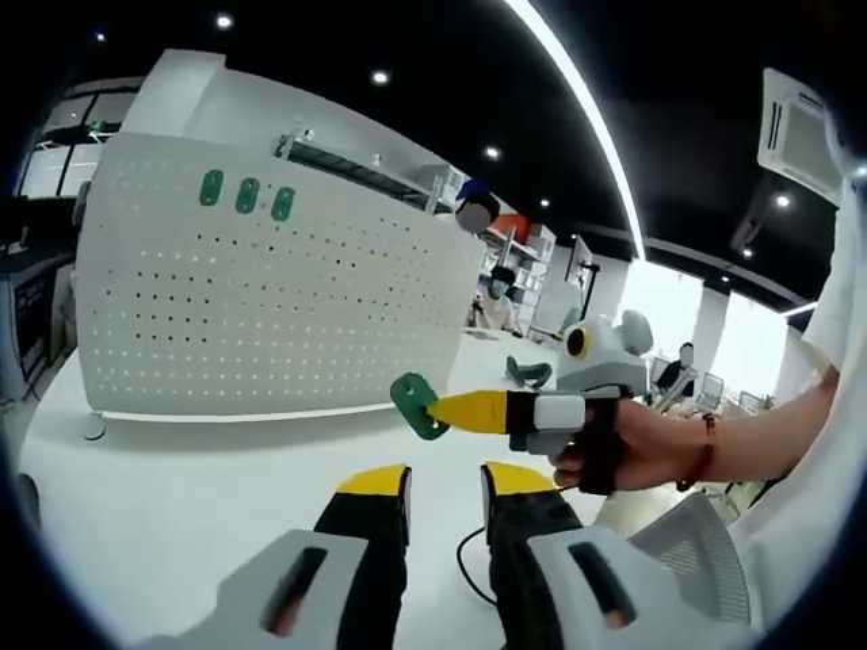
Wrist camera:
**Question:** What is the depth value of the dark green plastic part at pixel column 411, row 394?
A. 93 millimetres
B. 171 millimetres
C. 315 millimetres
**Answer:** B. 171 millimetres

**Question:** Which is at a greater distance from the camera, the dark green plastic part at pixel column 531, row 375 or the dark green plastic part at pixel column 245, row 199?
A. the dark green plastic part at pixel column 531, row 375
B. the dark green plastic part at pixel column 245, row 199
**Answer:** A. the dark green plastic part at pixel column 531, row 375

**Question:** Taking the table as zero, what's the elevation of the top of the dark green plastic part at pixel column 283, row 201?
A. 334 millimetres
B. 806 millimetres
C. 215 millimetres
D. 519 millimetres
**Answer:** A. 334 millimetres

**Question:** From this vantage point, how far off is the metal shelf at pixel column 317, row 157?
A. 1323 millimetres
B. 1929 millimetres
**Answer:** B. 1929 millimetres

